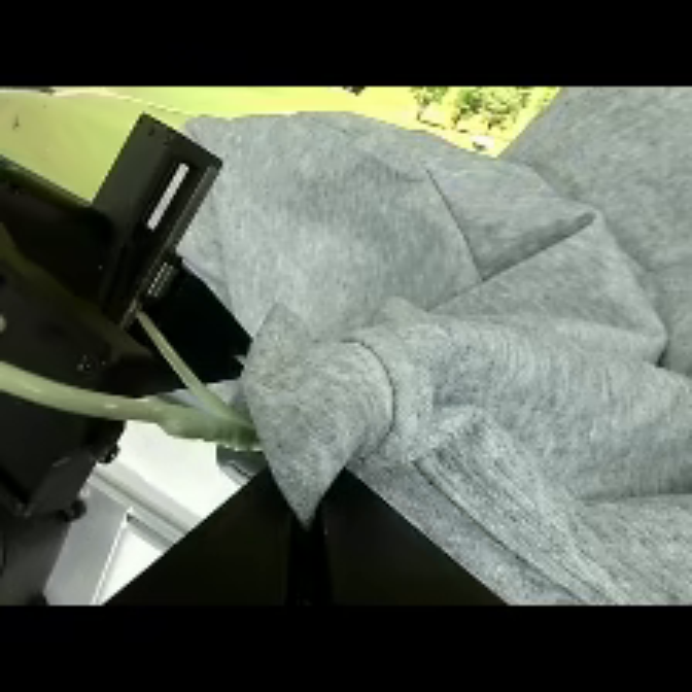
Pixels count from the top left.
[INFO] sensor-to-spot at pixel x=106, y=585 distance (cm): 58.2
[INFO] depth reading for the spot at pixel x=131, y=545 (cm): 56.4
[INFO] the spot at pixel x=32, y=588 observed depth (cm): 58.3
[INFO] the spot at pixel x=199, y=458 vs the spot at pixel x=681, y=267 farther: spot at pixel x=199, y=458
